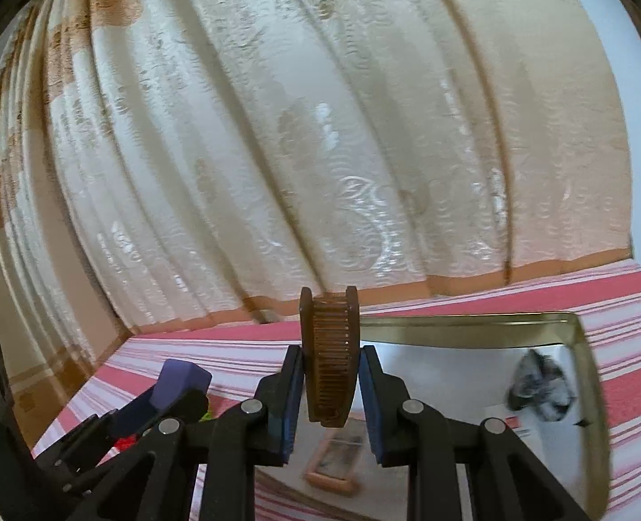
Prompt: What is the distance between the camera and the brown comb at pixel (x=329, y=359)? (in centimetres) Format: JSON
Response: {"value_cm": 10.7}

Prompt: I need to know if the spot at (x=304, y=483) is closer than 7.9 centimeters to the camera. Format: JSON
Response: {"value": false}

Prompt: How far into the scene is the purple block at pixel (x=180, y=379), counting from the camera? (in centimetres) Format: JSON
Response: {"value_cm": 14.4}

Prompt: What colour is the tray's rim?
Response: gold

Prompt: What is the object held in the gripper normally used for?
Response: combing hair

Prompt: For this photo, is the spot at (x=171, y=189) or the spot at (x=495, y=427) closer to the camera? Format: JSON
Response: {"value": "spot at (x=495, y=427)"}

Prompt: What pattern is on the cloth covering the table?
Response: stripes

